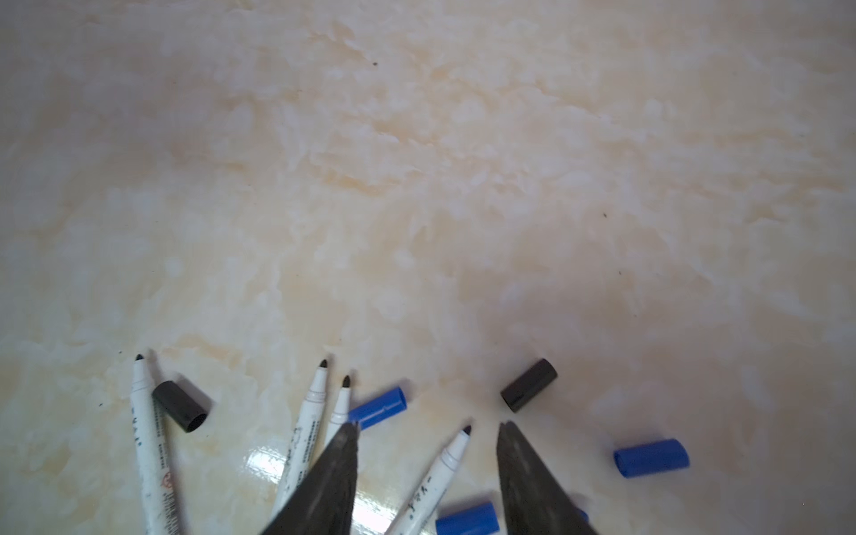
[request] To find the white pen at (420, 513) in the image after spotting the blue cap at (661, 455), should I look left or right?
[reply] left
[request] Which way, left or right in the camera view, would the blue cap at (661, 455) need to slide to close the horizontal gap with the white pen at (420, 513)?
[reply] left
